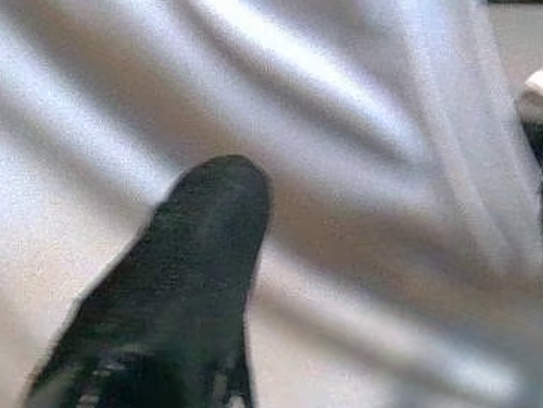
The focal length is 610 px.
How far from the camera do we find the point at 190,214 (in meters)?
0.081

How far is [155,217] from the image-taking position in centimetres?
8.2

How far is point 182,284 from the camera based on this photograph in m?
0.070

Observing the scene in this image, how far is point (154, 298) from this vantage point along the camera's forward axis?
0.068 meters

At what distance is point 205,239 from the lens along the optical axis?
0.077m

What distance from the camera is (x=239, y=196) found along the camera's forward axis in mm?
92
